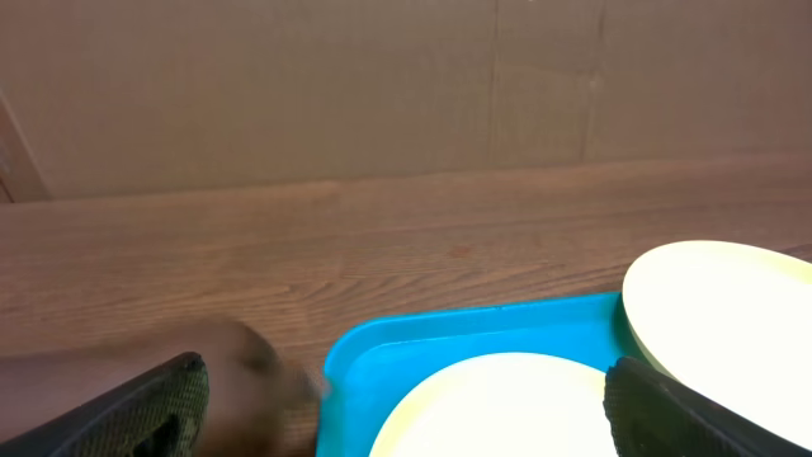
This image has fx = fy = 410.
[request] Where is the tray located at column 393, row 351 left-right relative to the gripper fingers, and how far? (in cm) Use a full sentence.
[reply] The arm's lateral step to align the jaws with the tray located at column 393, row 351 is 1 centimetre left.
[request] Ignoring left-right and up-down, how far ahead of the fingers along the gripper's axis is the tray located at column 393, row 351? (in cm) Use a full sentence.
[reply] Depth-wise, along the approach, the tray located at column 393, row 351 lies in front of the fingers by 17 centimetres.
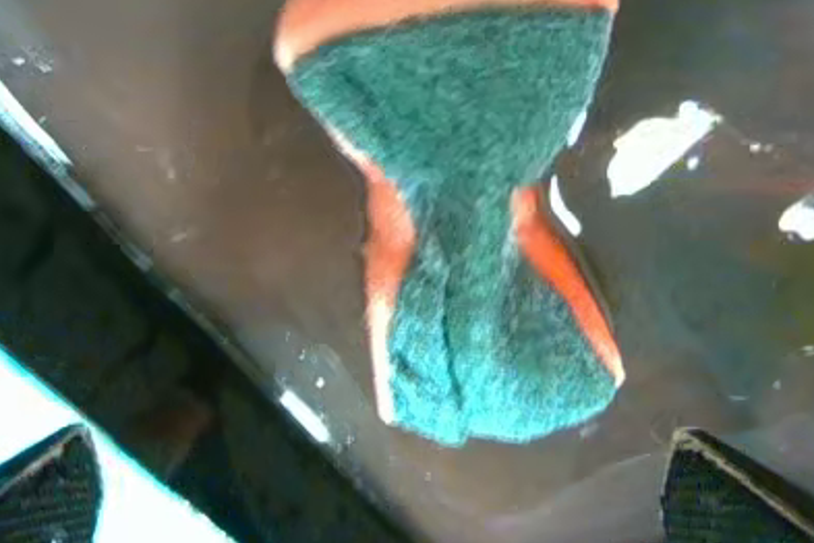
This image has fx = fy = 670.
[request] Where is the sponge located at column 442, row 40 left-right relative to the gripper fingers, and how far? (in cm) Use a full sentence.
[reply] The arm's lateral step to align the jaws with the sponge located at column 442, row 40 is 1 centimetre right.
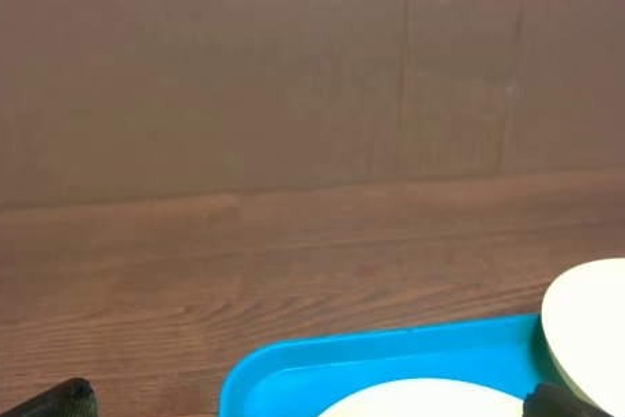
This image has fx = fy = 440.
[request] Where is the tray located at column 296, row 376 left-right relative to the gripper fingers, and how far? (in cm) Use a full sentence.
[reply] The arm's lateral step to align the jaws with the tray located at column 296, row 376 is 1 centimetre left.
